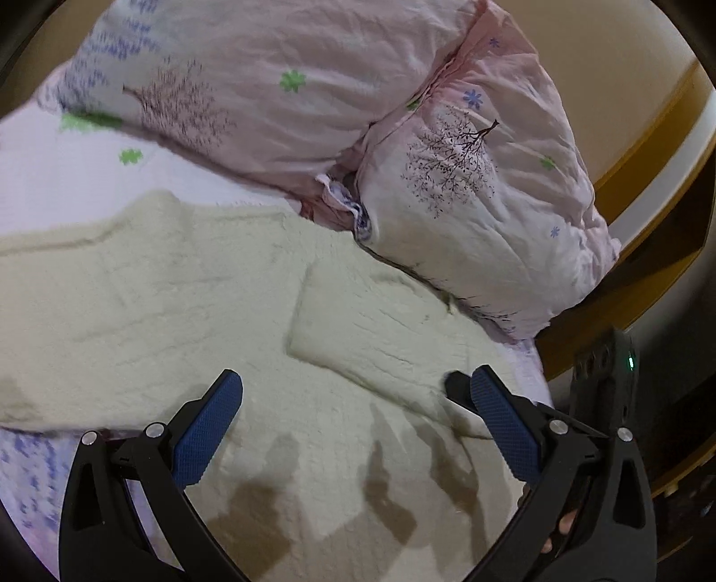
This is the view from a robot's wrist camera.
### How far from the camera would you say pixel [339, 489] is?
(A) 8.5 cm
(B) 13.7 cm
B

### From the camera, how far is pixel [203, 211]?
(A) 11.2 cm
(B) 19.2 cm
B

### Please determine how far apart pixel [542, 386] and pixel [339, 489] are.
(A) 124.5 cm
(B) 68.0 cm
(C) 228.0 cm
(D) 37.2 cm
B

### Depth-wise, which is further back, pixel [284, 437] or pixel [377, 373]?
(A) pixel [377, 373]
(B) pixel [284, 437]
A

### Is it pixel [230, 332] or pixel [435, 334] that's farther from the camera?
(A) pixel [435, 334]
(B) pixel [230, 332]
A

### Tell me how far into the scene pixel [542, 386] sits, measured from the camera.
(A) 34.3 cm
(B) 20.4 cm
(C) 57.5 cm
C

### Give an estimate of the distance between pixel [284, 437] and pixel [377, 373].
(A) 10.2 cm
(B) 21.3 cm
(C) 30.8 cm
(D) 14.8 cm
A

